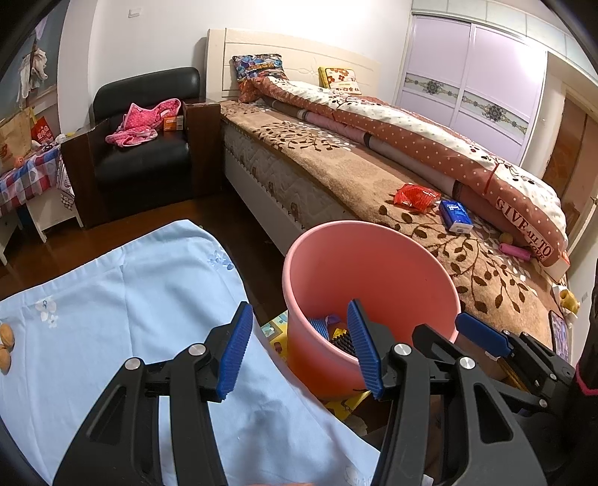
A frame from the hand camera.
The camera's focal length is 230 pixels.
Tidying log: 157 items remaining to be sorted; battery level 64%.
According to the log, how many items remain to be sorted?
There are 157 items remaining to be sorted.
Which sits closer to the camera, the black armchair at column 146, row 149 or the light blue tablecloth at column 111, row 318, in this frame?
light blue tablecloth
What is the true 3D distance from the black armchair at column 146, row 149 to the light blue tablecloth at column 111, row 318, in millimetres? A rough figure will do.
1082
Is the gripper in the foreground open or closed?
It is open.
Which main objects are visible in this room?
The view includes a bed, an armchair, a pink bucket, a wardrobe with sliding doors, and a surface covered with light blue cloth.
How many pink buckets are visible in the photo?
There is one pink bucket visible.
